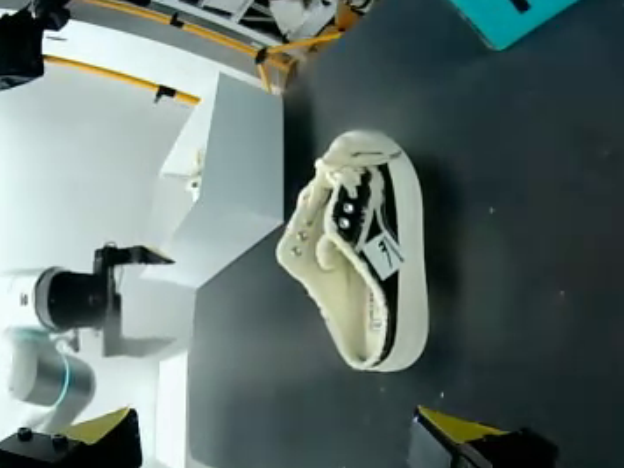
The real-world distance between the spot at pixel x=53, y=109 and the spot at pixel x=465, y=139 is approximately 1.96 meters.
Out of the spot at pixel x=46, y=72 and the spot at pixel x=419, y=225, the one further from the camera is the spot at pixel x=46, y=72.
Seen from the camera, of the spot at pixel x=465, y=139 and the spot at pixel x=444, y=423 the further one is the spot at pixel x=465, y=139.
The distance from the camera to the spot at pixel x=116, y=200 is 1.58 meters.
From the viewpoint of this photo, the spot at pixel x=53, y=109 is 1.50 meters away.
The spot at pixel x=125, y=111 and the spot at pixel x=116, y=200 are 0.54 meters apart.
